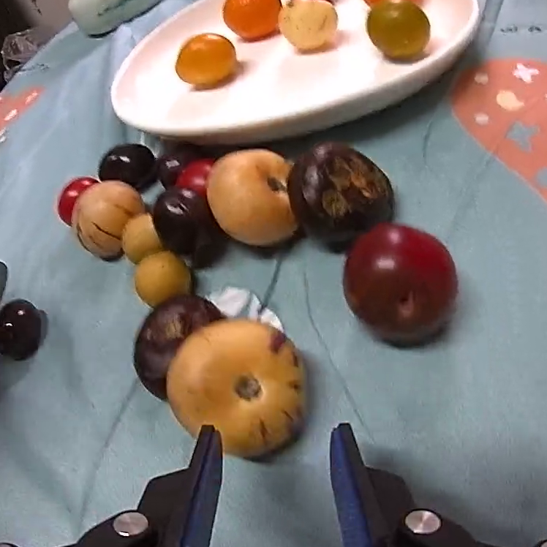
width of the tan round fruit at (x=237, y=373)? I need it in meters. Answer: 0.044m
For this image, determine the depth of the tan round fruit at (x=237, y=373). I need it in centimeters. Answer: 13.8cm
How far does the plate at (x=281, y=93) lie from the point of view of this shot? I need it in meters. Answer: 0.246m
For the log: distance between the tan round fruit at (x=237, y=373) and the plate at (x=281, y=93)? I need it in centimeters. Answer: 18.9cm
